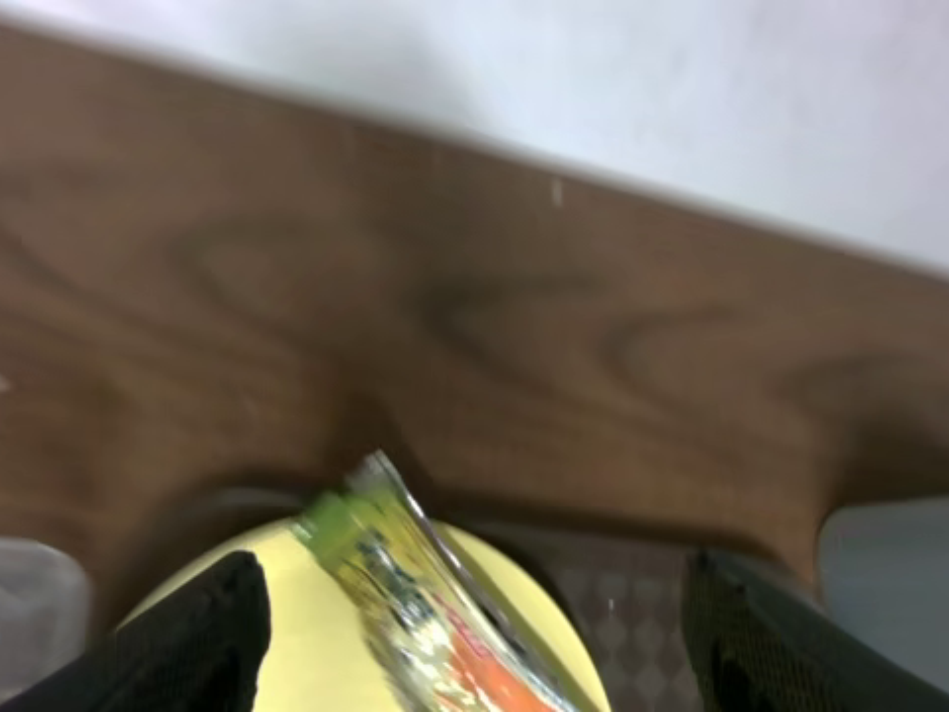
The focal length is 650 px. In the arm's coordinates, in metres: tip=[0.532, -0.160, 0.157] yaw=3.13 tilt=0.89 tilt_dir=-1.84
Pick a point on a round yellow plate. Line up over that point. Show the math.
Round yellow plate: pixel (321, 673)
Where the gripper would land: (340, 606)
Offset right in the picture ≈ -0.004 m
Offset up in the picture ≈ -0.021 m
Picture right, in the arm's axes = (cos(yaw), sin(yaw)) = (cos(3.13), sin(3.13)) = (-1.000, 0.012)
Picture up, in the arm's axes = (-sin(yaw), cos(yaw)) = (-0.012, -1.000)
Move = offset right · picture right + offset up · picture up = -0.004 · (-1.000, 0.012) + (-0.021) · (-0.012, -1.000) = (0.004, 0.021) m
Target = tip + move = (0.532, -0.160) + (0.004, 0.021) = (0.536, -0.139) m
Length of the move = √(0.004² + 0.021²) = 0.021 m
Lined up already (within 0.02 m)? 0.021 ≥ 0.02, so no
